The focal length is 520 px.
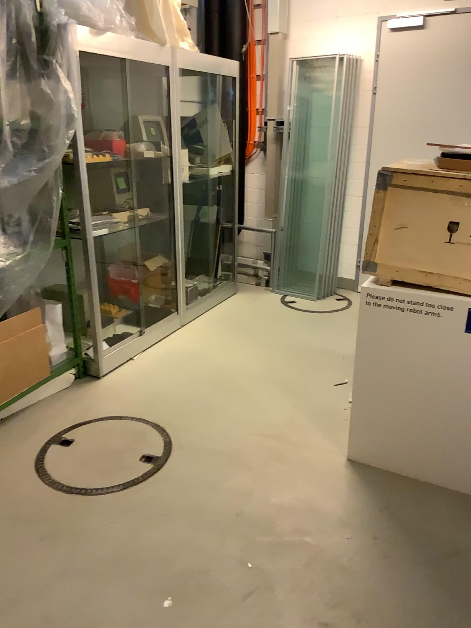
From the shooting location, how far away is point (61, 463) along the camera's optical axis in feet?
8.11

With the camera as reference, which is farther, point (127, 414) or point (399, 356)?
point (127, 414)

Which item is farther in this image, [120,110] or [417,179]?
[120,110]

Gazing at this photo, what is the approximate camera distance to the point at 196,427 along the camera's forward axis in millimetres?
2795

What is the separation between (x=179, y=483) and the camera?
234cm

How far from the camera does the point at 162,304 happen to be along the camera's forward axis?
13.4ft

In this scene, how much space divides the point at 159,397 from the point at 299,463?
0.99m

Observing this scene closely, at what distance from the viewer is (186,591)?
180 cm

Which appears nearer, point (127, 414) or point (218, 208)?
point (127, 414)

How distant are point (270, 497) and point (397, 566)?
0.58 meters

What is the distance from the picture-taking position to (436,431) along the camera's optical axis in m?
2.26

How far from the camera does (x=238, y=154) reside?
15.1ft

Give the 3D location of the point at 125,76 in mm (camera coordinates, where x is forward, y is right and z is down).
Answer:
(4238, -888, -1876)

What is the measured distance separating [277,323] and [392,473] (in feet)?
6.37

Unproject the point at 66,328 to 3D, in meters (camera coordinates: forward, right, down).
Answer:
(3.19, -1.03, 0.13)

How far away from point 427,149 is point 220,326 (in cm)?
223

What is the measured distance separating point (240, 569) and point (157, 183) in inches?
113

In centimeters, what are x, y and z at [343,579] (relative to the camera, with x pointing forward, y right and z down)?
(185, 39, 96)

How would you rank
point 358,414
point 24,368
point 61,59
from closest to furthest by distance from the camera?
point 358,414 → point 61,59 → point 24,368

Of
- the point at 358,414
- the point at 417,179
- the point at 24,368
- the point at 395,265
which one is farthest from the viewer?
the point at 24,368

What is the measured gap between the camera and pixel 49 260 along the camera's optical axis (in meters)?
2.89

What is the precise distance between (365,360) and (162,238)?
2.15 meters

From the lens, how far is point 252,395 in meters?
3.12
